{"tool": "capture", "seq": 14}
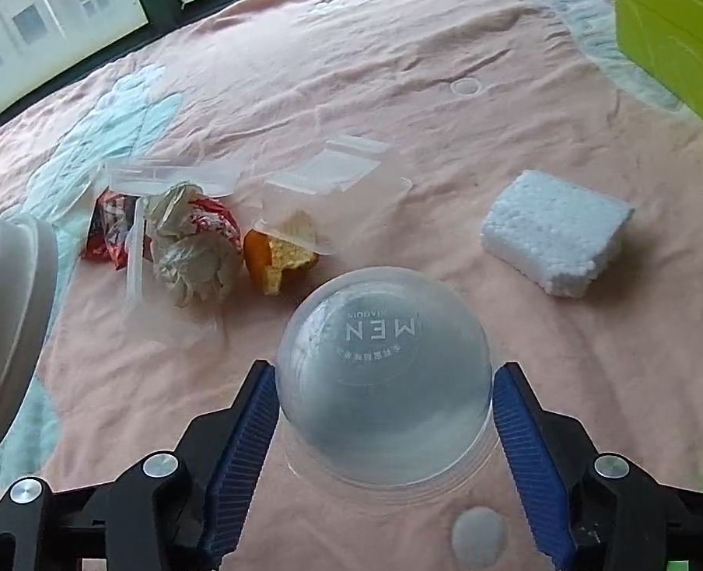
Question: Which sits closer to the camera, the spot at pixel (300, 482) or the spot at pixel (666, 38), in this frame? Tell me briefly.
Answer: The spot at pixel (300, 482) is closer to the camera.

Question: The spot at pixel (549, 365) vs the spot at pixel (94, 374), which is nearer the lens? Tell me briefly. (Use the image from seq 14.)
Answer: The spot at pixel (549, 365), by the look of it.

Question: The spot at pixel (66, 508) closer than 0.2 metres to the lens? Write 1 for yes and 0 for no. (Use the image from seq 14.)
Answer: 1

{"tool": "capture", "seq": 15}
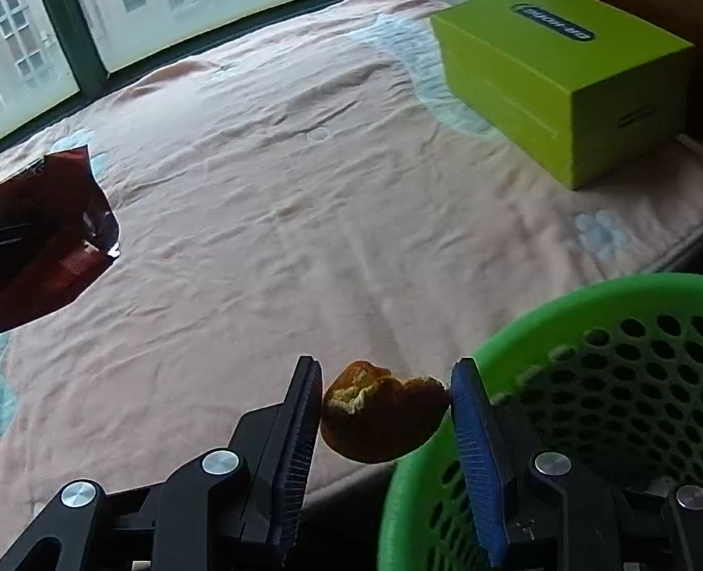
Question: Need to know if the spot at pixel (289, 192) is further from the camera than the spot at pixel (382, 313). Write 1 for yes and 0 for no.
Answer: 1

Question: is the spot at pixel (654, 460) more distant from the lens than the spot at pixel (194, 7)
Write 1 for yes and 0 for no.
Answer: 0

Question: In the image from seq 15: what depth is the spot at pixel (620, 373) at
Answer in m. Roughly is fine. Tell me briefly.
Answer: 0.26 metres, roughly.

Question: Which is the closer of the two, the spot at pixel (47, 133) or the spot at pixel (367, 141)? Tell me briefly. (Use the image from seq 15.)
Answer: The spot at pixel (367, 141) is closest.

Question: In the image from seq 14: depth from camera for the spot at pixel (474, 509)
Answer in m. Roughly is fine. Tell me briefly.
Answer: Roughly 0.17 metres from the viewpoint.

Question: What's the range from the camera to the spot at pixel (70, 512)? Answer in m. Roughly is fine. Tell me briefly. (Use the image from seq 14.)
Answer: 0.07 metres, roughly.

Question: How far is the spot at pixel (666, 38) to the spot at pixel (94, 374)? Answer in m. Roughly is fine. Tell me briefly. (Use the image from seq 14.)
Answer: Straight line: 0.44 metres.

